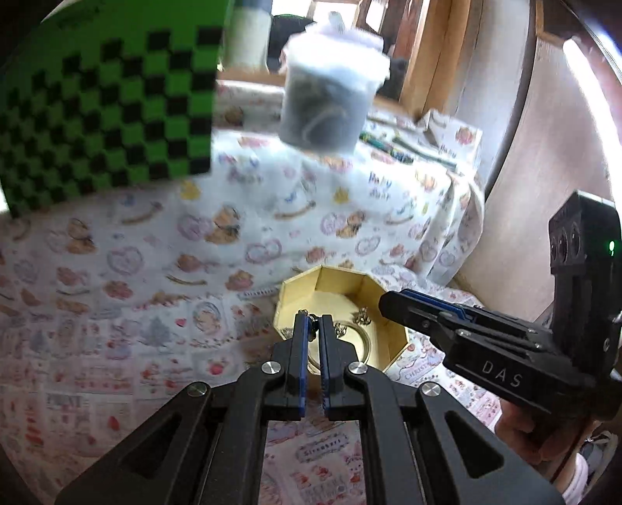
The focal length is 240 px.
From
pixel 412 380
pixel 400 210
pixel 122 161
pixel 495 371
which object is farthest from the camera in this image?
pixel 400 210

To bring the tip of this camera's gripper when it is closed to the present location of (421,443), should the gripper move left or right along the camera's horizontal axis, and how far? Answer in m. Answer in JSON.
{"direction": "right", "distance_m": 0.035}

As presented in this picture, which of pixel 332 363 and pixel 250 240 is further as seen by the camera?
pixel 250 240

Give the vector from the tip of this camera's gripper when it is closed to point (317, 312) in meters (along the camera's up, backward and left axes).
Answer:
(-0.021, -0.115, -0.008)

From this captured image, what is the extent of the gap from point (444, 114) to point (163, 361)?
0.50 m

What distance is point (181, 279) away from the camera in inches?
8.15

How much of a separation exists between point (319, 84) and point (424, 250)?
0.28 metres

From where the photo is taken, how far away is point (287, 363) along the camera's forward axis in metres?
0.08

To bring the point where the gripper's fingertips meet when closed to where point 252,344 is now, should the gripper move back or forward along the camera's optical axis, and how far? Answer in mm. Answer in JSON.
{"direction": "forward", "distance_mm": 74}

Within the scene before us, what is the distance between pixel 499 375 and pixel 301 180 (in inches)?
7.29

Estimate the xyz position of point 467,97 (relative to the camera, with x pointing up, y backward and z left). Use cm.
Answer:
(29.0, -28.2, -28.4)

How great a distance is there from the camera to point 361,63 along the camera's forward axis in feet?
0.46

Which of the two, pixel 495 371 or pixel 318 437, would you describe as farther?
pixel 318 437

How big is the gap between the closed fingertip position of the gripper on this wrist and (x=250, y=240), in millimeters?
108

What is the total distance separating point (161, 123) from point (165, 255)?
0.12 meters

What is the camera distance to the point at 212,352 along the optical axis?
18.9 cm

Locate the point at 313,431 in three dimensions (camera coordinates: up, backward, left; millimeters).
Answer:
(-136, -154, -3)

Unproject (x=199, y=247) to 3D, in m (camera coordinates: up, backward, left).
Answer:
(0.010, -0.191, 0.095)

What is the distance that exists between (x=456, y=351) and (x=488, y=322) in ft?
0.25

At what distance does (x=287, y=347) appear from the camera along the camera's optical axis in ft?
0.31

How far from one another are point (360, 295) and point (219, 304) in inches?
6.05

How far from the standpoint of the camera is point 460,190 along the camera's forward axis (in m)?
0.27

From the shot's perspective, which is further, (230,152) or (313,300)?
(313,300)

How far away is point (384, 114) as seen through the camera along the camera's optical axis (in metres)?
0.29

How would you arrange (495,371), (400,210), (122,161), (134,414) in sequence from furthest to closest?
1. (400,210)
2. (134,414)
3. (122,161)
4. (495,371)

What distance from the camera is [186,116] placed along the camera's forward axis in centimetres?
10.0

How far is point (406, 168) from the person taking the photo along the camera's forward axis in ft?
0.75
